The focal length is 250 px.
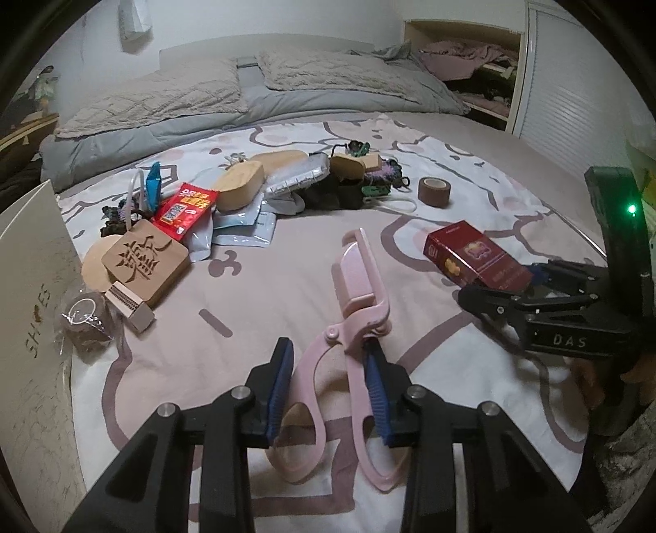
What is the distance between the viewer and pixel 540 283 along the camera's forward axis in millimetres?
155

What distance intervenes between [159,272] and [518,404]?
11.03 inches

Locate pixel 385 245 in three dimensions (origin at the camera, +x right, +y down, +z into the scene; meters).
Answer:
(0.054, -0.033, 0.220)

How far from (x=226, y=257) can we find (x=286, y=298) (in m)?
0.074

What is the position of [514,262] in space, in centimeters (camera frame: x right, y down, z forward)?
(15.9, -1.7, 16.9)

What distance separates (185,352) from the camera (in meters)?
0.144

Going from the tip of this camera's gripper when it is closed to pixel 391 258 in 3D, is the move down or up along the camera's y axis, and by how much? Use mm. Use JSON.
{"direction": "up", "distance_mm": 54}

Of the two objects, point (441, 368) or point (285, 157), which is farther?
point (285, 157)

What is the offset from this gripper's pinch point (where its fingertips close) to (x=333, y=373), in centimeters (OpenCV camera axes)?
(0.5, 1.8, 0.7)

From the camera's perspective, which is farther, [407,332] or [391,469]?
[407,332]

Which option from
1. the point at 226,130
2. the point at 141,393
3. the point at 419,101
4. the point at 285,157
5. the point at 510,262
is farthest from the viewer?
the point at 419,101

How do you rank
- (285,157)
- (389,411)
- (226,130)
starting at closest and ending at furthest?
(389,411), (285,157), (226,130)

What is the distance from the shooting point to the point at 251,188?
0.245 metres

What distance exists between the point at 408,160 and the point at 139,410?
0.475 meters

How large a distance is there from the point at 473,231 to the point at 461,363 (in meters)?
0.125

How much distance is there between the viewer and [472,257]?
0.574 feet

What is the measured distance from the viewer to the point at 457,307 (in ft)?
0.558

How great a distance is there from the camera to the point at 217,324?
0.161 m

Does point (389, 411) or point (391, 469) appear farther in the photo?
point (391, 469)

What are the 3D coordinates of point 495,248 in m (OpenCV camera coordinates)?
(0.147, -0.029, 0.181)

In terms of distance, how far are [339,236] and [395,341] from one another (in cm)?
11.6

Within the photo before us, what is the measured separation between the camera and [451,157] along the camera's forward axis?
41.7 centimetres

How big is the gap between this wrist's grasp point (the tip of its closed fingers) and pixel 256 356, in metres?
0.046

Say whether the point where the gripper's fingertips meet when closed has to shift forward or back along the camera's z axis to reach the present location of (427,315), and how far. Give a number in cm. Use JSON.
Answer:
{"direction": "forward", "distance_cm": 3.5}

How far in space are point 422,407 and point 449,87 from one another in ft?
5.354

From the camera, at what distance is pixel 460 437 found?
0.061 meters

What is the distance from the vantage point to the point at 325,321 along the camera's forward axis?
0.163 meters
